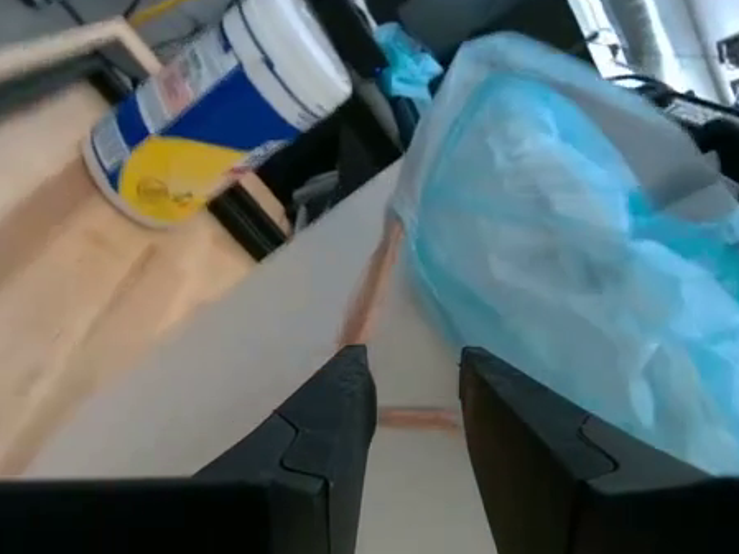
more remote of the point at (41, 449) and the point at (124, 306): The point at (124, 306)
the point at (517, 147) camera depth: 0.158 m
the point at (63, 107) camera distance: 0.450 m
